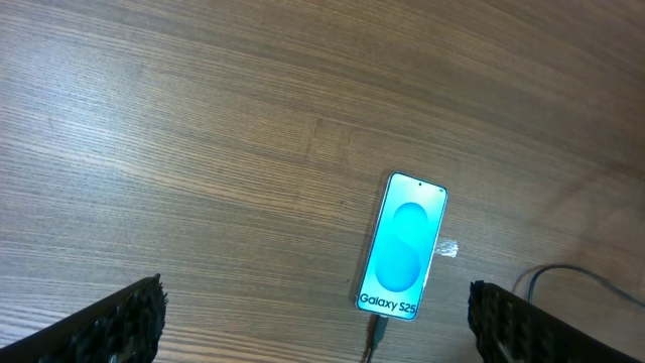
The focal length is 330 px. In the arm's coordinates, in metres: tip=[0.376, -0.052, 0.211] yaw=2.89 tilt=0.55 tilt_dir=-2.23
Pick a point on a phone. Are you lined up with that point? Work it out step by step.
Phone: at (413, 205)
Spot straight below the gripper: (266, 226)
Error right in the picture: about 0.153 m
Error up in the picture: about 0.021 m
Picture right, in the arm's axes = (cos(yaw), sin(yaw)) = (cos(2.89), sin(2.89)) = (-0.969, 0.249)
Picture up, in the arm's axes = (-sin(yaw), cos(yaw)) = (-0.249, -0.969)
Move = error right * picture right + error up * picture up = 0.153 * (-0.969, 0.249) + 0.021 * (-0.249, -0.969) = (-0.153, 0.018) m
New position = tip + move = (0.376, -0.052) + (-0.153, 0.018) = (0.223, -0.034) m
Length of the move = sqrt((-0.153)^2 + 0.018^2) = 0.154 m
Lined up (within 0.02 m)? 0.154 >= 0.02, so no
